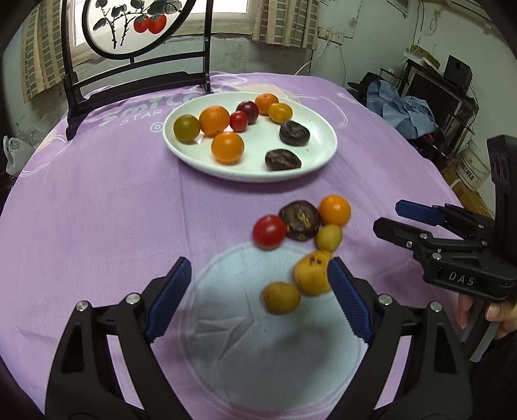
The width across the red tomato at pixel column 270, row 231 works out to 2.8 cm.
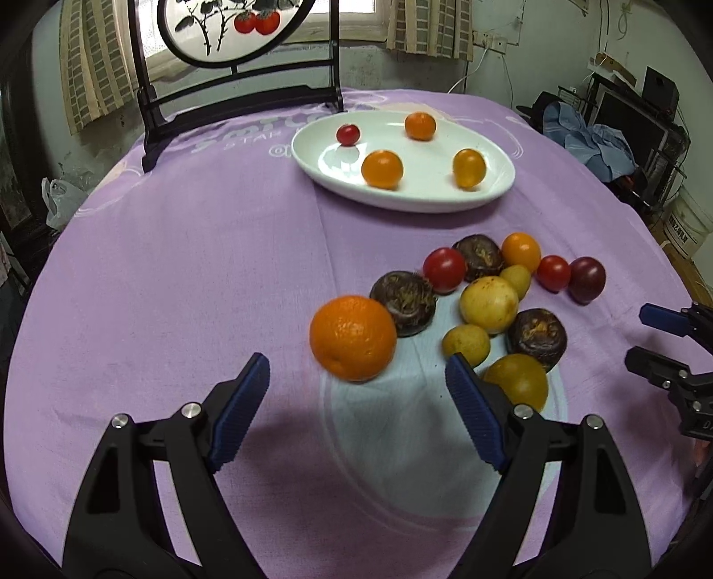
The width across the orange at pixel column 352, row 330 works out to 4.2 cm.
